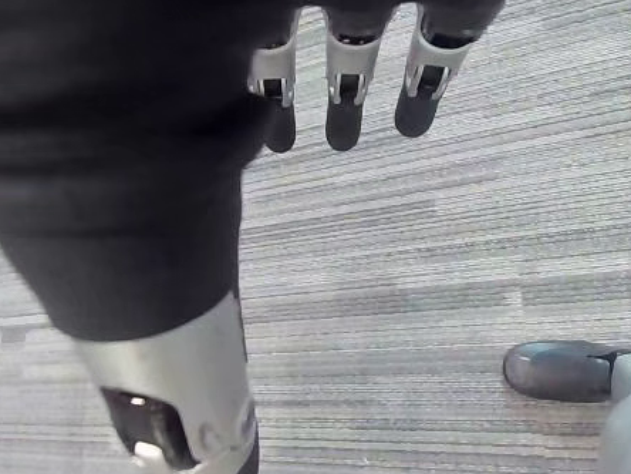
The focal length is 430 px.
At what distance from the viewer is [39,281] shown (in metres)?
0.061

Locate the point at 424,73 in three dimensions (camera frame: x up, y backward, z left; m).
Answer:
(0.052, -0.143, -0.035)

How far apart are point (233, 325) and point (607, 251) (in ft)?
1.889

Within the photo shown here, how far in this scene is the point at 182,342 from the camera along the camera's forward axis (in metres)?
0.064

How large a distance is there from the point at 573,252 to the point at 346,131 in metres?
0.468

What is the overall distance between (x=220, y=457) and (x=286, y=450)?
22.15 inches

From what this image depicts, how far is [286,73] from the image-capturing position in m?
0.144

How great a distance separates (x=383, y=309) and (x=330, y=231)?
0.458 feet

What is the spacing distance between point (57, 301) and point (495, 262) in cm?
56.4

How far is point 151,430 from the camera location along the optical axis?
67 millimetres

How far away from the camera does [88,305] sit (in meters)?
0.059

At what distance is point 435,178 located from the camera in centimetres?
61.1

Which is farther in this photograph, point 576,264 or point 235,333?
point 576,264

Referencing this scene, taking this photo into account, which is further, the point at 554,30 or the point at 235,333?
the point at 554,30

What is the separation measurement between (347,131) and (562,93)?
53.2 centimetres

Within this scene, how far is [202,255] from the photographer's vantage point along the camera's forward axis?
6.2 centimetres

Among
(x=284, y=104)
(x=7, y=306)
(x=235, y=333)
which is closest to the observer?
(x=235, y=333)

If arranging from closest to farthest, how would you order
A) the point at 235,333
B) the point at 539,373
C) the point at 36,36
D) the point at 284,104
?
the point at 36,36 → the point at 235,333 → the point at 284,104 → the point at 539,373

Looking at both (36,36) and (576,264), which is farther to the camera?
(576,264)

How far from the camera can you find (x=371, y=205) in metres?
0.631

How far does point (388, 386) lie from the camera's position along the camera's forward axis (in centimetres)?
55.9

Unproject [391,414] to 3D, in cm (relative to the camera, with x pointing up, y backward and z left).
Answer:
(-22.9, -54.9, -9.7)

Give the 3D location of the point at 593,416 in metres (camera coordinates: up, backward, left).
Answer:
(-0.199, -0.488, -0.307)
